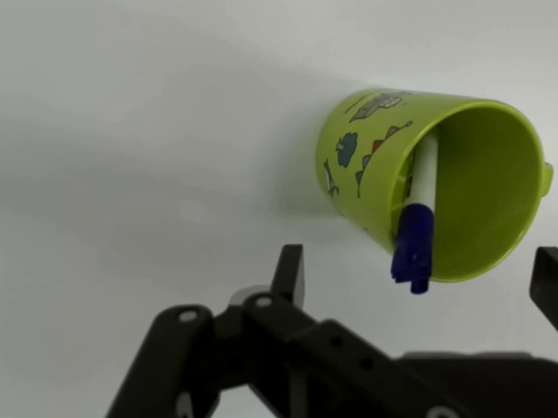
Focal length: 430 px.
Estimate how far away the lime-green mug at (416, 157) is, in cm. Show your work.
Actual size ~ 11.6 cm
Endpoints: (338, 106), (527, 229)
Size in pixels = sqrt((527 - 338)**2 + (229 - 106)**2) = 225 px
Distance = focal length * actual size / size in pixels = 430 * 11.6 / 225 = 22.2 cm
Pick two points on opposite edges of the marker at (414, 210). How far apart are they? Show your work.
Actual size ~ 1.4 cm
Endpoints: (402, 209), (433, 214)
Size in pixels = sqrt((433 - 402)**2 + (214 - 209)**2) = 31 px
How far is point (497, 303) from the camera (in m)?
0.345
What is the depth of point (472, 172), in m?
0.228
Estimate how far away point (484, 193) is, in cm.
22.1
